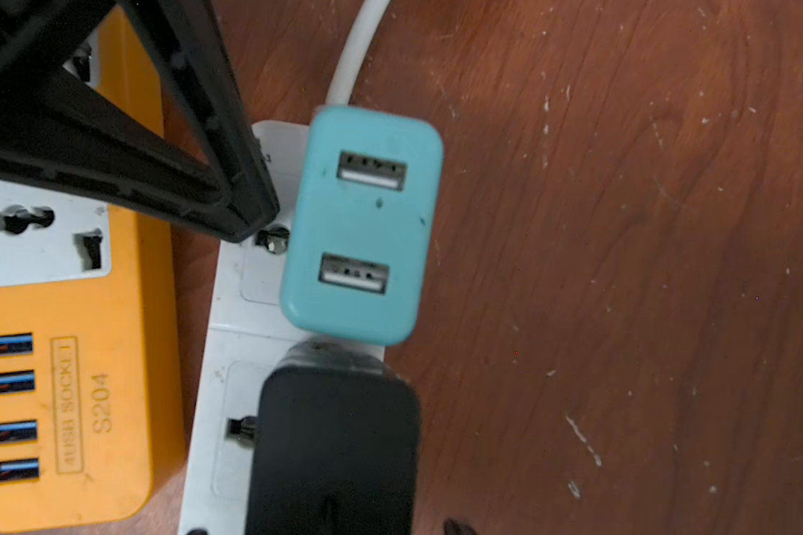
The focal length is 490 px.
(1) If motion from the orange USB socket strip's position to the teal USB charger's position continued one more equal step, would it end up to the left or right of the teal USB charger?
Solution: right
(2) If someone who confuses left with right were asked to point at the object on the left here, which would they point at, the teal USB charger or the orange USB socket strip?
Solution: the teal USB charger
